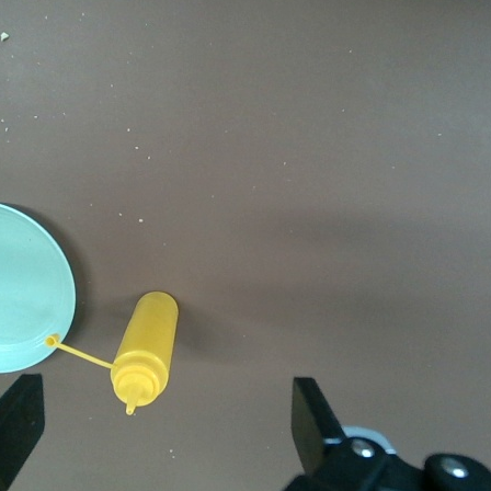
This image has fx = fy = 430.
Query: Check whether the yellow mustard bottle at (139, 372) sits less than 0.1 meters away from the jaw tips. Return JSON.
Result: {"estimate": false}
